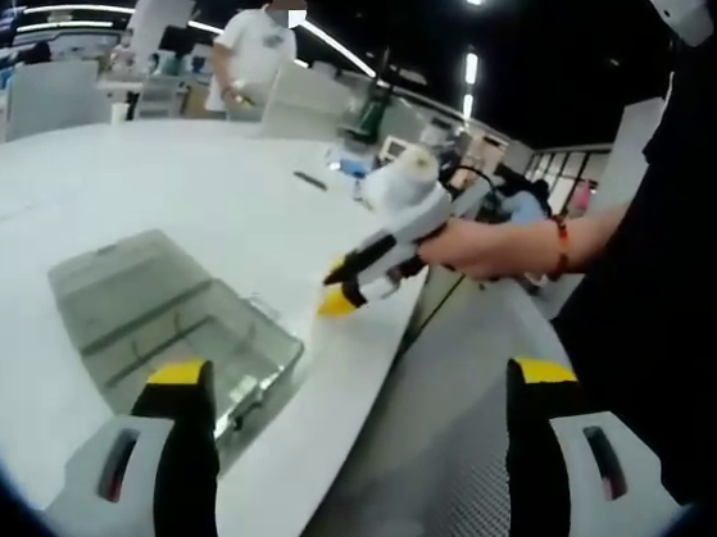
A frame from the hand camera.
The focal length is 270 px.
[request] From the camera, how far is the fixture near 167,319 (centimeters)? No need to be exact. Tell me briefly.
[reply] Estimated at 20 cm.
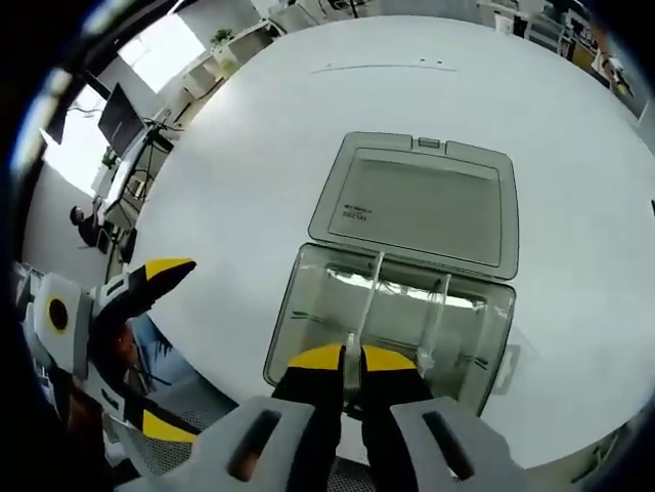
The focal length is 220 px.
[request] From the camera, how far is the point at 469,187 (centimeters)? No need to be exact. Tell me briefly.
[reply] Estimated at 16 cm.
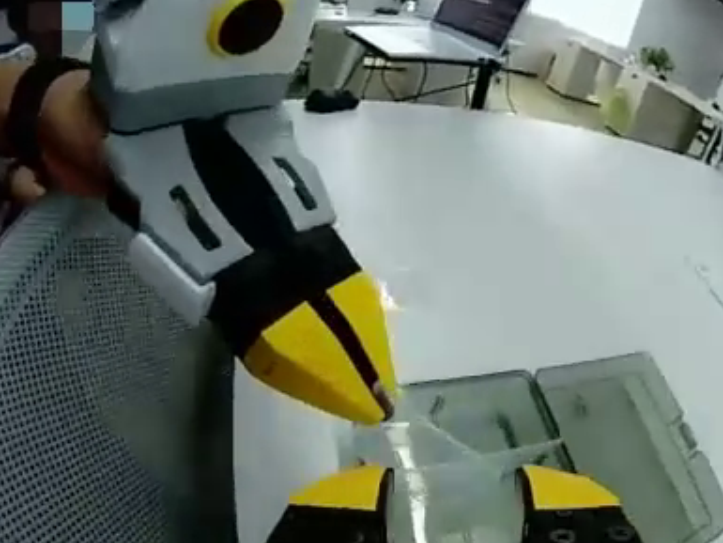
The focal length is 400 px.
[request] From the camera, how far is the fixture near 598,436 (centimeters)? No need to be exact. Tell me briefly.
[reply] Estimated at 21 cm.
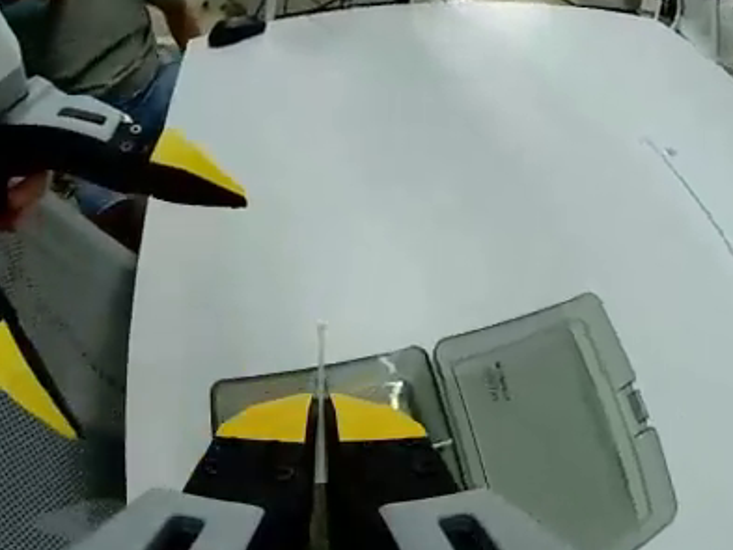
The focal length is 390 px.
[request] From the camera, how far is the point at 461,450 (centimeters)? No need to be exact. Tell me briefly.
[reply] Estimated at 18 cm.
